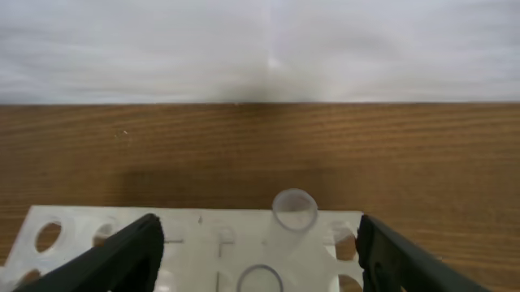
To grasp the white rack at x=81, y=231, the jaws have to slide left.
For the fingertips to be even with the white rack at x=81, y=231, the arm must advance 2.5 cm.
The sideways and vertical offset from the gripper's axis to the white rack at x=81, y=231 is 9.3 cm to the left and 2.9 cm down.
